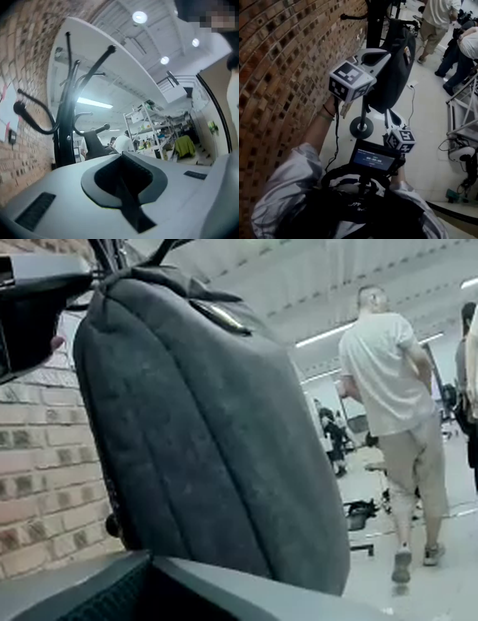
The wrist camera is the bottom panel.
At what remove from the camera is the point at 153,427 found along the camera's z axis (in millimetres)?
141

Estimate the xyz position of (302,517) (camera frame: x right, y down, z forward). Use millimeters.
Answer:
(45, 58, 171)

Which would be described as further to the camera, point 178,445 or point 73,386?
point 73,386

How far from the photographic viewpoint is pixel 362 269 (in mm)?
3240

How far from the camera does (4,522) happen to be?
1.202 ft

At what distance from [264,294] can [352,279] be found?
54.99 inches

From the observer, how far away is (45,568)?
0.426 meters

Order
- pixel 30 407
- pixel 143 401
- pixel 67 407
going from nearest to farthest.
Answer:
pixel 143 401, pixel 30 407, pixel 67 407

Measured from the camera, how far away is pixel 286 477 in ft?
0.560

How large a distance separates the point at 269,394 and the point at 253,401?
2.1 cm

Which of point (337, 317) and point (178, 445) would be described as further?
point (337, 317)

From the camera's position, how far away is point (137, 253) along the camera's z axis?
4.328 ft

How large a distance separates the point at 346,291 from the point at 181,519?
446.8cm

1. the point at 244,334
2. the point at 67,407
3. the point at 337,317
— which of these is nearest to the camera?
the point at 244,334

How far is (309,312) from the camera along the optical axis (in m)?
3.836

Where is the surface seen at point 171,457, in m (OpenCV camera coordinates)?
(-0.038, 0.016, 0.140)

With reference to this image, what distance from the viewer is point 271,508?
155 mm

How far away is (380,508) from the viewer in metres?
2.853

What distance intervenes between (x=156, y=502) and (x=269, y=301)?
3.890 metres

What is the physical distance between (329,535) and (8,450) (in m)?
0.642

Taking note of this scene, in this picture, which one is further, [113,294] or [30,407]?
[30,407]

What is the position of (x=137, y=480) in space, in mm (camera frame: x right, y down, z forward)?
(-58, 30, 135)

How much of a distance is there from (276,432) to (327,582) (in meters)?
0.116
